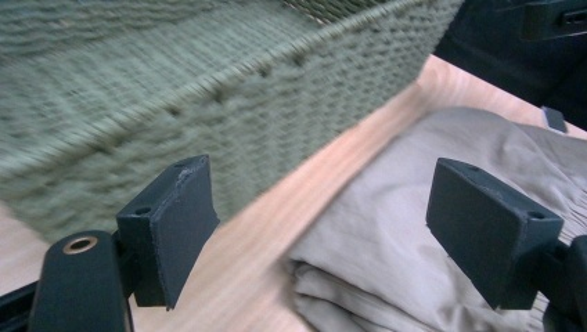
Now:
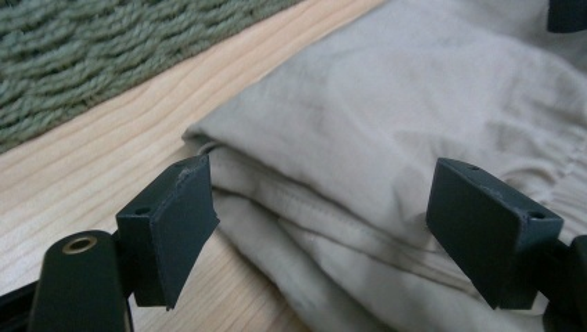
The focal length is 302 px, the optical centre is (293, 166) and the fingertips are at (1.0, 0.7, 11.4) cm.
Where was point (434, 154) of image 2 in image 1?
[447, 264]
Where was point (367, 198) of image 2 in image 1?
[416, 304]
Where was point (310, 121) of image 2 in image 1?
[371, 251]
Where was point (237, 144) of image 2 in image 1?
[329, 269]
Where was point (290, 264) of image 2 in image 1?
out of view
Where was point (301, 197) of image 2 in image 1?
[373, 303]
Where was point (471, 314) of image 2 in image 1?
out of view
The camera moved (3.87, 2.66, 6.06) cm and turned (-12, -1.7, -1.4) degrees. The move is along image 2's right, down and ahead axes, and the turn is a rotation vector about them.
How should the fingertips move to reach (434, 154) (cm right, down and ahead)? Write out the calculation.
In image 1: (447, 264)
Lens distortion: small
Corrected for the turn = (447, 264) rotated by (12, 1.7, 1.4) degrees = (450, 202)
Disparity in y = 202 − 154 = 48 px
Pixels from centre = 202 − 166 = 36 px
Depth = (focal length × move down − pixels from centre × move ahead) ÷ disparity = (302 × 2.66 − 36 × 6.06) ÷ 48 = (803.32 − 218.16) ÷ 48 = 585.16 ÷ 48 = 12.2 cm
Right of the camera = (x − centre x) × depth ÷ focal length = (434 − 293) × 12.2 ÷ 302 = 5.7 cm
Down from the camera = (y − centre y) × depth ÷ focal length = (154 − 166) × 12.2 ÷ 302 = -0.5 cm
Offset = (right, down, depth) − fingertips = (5.7, -0.5, 12.2) − (1.0, 0.7, 11.4) = (4.7, -1.2, 0.8) cm
Would the fingertips close on that exact spot? maybe
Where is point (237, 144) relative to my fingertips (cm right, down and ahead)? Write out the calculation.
In image 1: (329, 269)
Lens distortion: small
Corrected for the turn = (329, 269) rotated by (12, 1.7, 1.4) degrees = (335, 203)
Disparity in x = 335 − 237 = 98 px
Pixels from centre = 335 − 293 = 42 px
Depth = (focal length × move right − pixels from centre × move ahead) ÷ disparity = (302 × 3.87 − 42 × 6.06) ÷ 98 = (1168.74 − 254.52) ÷ 98 = 914.22 ÷ 98 = 9.3 cm
Right of the camera = (x − centre x) × depth ÷ focal length = (237 − 293) × 9.3 ÷ 302 = -1.7 cm
Down from the camera = (y − centre y) × depth ÷ focal length = (144 − 166) × 9.3 ÷ 302 = -0.7 cm
Offset = (right, down, depth) − fingertips = (-1.7, -0.7, 9.3) − (1.0, 0.7, 11.4) = (-2.7, -1.4, -2.1) cm
Would the fingertips close on that exact spot? no
